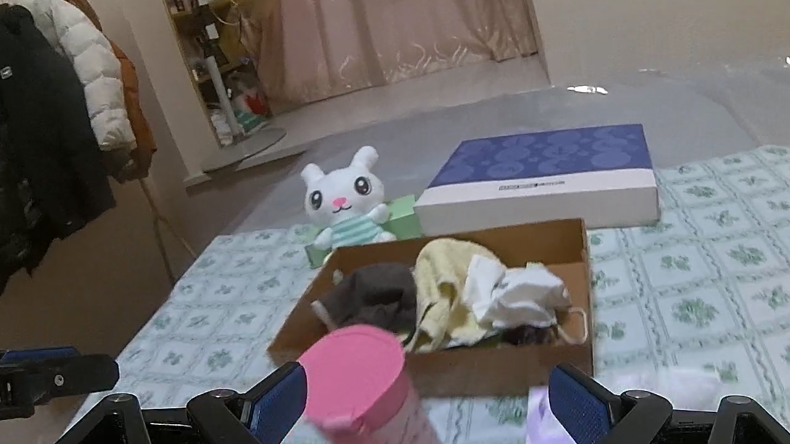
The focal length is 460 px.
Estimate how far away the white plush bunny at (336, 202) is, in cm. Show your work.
Physical size ≈ 12.4 cm
Opposite edges: (305, 209), (383, 192)
Size in the image = √((383 − 305)² + (209 − 192)²) = 80 px
Distance from the camera = focal length × physical size / size in the image = 460 × 12.4 / 80 = 71.3 cm
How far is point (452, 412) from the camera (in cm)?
43.2
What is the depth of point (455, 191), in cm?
70.8
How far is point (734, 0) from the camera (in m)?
1.054
